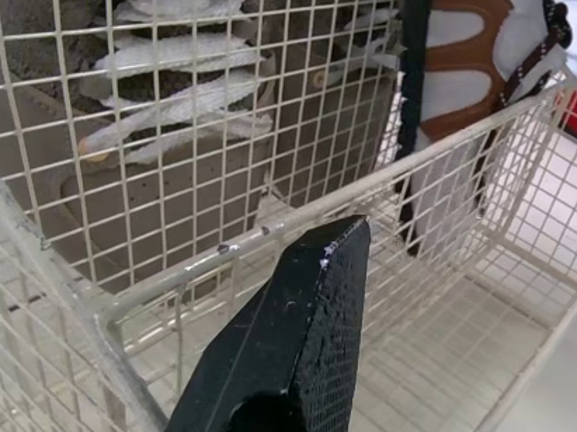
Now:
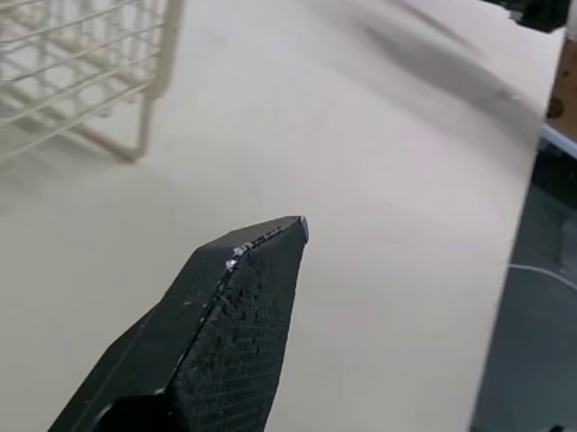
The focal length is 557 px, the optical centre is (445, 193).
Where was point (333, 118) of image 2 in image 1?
out of view
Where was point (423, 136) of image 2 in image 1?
out of view
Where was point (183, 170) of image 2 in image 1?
out of view
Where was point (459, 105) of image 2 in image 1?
out of view
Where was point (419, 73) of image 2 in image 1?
out of view
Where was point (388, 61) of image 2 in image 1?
out of view
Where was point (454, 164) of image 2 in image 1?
out of view
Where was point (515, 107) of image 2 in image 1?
out of view
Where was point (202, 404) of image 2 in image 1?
on the gripper
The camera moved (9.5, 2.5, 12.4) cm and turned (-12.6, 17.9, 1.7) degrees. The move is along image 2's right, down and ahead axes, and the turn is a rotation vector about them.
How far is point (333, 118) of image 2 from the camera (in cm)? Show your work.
In image 1: out of view, so can't triangulate
Estimated depth ≈ 31.3 cm
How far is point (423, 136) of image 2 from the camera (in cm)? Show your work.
In image 1: out of view, so can't triangulate
Estimated depth ≈ 34.3 cm
